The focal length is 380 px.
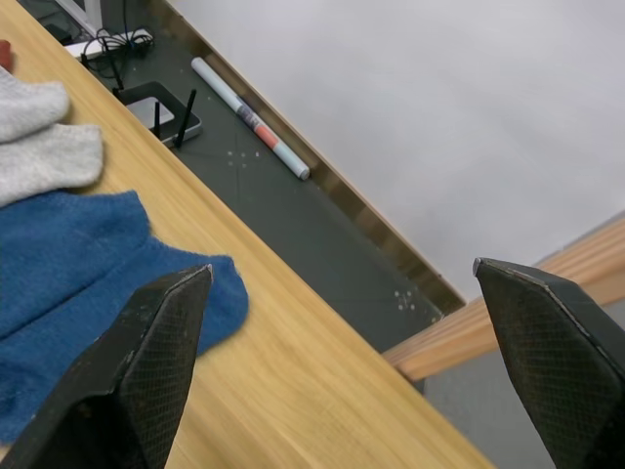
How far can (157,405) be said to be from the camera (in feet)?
0.22

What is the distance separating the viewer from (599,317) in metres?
0.07

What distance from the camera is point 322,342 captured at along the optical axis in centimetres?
30.3

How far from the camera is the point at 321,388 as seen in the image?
28.4 centimetres

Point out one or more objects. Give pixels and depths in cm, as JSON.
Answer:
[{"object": "blue socks", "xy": [69, 275], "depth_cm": 25.5}]

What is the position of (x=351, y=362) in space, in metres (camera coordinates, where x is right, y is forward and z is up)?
(0.028, 0.302, -0.103)

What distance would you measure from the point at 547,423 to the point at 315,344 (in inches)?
9.37

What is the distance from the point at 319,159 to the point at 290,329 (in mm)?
921

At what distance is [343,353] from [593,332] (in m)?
0.26

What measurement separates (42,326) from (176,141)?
3.117 feet

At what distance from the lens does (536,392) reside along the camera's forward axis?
0.250 ft

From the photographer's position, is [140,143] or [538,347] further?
[140,143]

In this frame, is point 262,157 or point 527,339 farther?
point 262,157

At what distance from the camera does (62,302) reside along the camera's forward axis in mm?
251

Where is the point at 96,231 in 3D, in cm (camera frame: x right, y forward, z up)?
(-16.1, 27.9, 0.1)

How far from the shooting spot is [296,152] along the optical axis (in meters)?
1.22

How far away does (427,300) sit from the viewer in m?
1.12

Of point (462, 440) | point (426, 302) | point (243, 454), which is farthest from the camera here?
point (426, 302)
